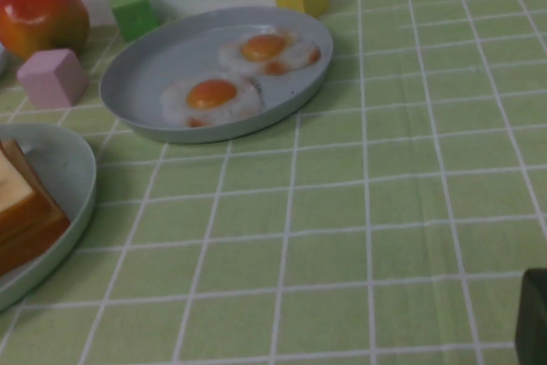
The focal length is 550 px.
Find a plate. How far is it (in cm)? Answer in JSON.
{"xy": [171, 56], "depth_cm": 49.4}
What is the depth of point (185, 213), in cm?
34.6
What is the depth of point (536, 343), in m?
0.091
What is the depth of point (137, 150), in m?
0.402
